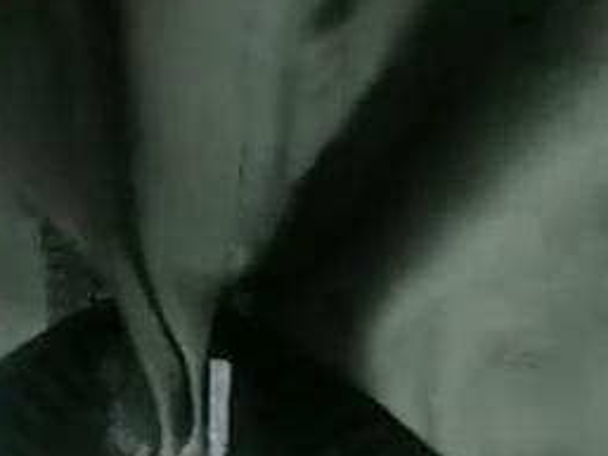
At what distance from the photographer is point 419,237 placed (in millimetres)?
124

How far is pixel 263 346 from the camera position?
122 mm

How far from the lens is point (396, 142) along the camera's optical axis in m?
0.120

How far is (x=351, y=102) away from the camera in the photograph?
120mm

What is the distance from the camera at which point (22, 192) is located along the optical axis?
11.9 cm

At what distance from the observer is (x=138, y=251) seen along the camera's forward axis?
0.125m

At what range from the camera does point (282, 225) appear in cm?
12.6

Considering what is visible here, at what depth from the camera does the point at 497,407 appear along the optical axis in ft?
0.463

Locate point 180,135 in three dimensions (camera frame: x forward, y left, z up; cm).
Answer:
(11.7, 1.4, 1.0)

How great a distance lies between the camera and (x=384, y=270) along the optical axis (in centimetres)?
12.6

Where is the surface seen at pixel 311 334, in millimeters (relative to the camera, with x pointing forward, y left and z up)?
(131, -1, -13)

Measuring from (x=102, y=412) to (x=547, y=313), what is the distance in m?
0.056

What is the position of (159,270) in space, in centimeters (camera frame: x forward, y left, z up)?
(12.7, 1.7, -0.5)
